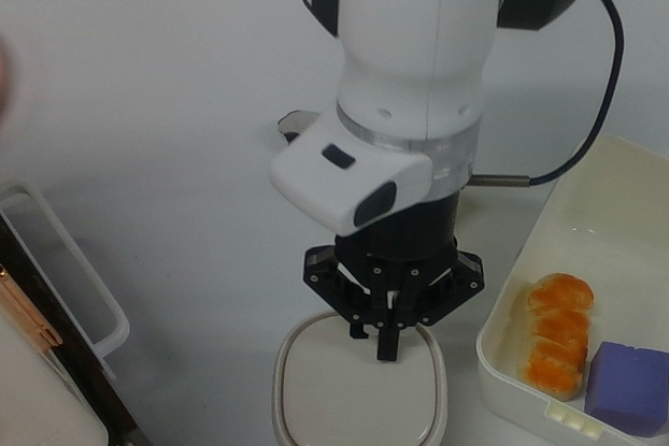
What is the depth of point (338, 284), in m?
0.673
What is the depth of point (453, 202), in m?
0.604
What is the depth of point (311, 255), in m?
0.667
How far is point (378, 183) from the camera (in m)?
0.538
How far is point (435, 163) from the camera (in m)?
0.556
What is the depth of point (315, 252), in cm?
67.0
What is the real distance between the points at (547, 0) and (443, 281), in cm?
21.0
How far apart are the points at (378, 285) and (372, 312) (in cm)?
3.3
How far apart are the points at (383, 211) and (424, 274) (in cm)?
10.5
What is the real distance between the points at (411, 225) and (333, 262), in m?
0.087
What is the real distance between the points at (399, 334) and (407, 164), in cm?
20.0
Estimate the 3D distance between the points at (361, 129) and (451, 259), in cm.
13.9
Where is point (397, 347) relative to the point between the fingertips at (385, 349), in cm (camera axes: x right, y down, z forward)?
0.9, -0.3, -1.1
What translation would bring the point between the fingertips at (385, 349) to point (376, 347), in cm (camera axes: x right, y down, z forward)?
-0.6, -0.3, -1.8
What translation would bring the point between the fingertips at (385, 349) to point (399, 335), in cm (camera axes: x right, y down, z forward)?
1.1, -1.2, -2.1
